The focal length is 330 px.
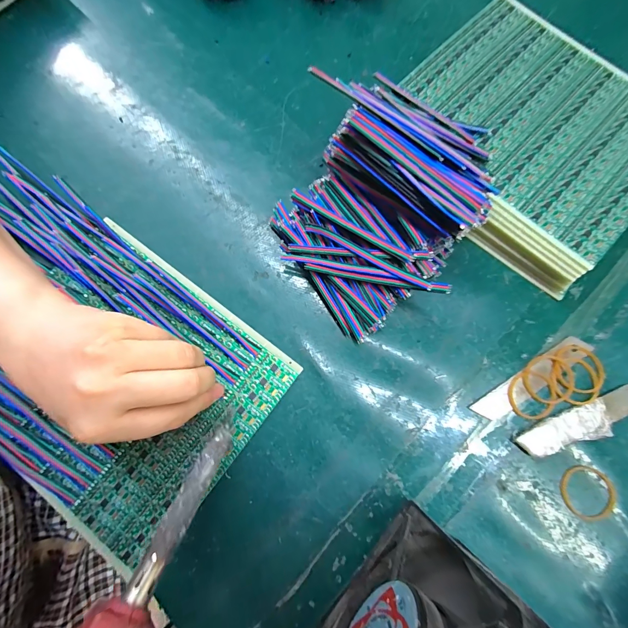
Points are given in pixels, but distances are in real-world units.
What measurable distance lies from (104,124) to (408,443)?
0.354 m

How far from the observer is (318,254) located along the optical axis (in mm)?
238

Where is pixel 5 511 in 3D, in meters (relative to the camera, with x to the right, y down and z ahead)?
(-0.184, 0.118, 0.198)

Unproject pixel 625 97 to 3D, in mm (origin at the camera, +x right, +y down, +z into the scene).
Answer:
(245, -170, 261)

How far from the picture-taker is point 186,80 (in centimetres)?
29.3

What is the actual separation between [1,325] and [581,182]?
1.249 feet

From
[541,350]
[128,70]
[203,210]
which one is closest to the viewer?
[541,350]

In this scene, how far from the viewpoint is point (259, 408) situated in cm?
22.8

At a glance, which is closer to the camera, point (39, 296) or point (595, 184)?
point (39, 296)

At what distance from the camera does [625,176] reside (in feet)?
0.788

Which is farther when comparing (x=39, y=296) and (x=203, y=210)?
(x=203, y=210)

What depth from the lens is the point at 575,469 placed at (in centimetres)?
22.0

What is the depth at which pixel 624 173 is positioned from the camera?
241 millimetres

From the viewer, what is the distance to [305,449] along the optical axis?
0.223 metres

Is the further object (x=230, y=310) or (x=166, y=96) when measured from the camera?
(x=166, y=96)

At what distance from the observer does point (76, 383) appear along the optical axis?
15.5cm

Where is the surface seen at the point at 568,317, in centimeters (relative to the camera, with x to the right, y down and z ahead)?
(18.7, 0.2, 24.4)

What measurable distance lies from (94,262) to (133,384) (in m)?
0.133

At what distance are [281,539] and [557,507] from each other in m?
0.179

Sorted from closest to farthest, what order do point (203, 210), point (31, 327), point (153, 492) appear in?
1. point (31, 327)
2. point (153, 492)
3. point (203, 210)

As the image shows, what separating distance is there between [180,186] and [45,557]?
0.309 meters

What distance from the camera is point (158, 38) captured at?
0.308 metres

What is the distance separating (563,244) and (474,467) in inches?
6.46
